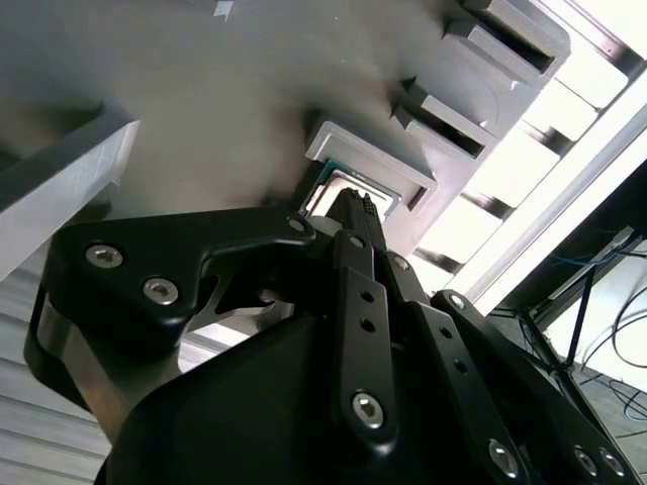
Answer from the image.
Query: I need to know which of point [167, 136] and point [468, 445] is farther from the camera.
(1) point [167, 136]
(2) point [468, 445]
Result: 1
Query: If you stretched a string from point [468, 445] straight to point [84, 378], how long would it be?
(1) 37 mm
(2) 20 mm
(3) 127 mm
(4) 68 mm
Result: 4
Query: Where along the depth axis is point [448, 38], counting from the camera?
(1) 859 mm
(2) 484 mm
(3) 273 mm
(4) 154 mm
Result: 4
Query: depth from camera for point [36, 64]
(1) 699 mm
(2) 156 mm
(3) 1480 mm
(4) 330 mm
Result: 2
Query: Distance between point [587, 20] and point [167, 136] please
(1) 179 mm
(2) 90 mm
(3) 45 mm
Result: 1
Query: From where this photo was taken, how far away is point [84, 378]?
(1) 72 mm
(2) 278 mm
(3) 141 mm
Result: 1
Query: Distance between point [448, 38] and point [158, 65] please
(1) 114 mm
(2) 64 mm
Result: 1
